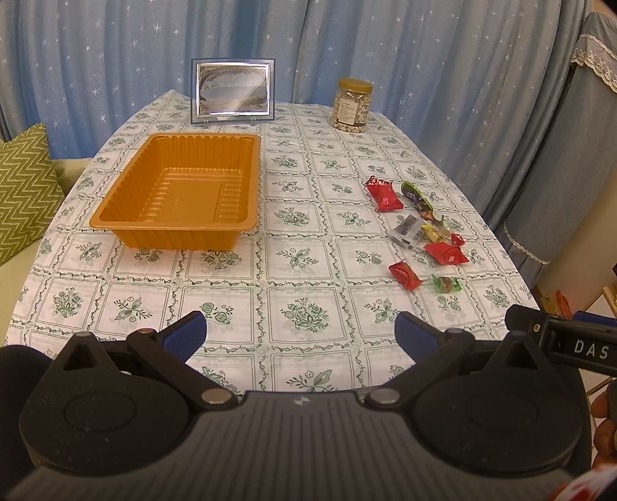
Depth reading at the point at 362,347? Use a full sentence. The scene depth at the point at 362,347 is 29.7cm.
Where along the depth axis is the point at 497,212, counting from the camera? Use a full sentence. The camera's distance to the point at 497,212 comes out to 130.2cm.
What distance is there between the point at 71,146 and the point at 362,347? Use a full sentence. From the point at 71,146 to the point at 362,347 it is 132.7cm.
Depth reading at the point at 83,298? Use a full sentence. The image puts the point at 83,298 at a depth of 27.8cm.
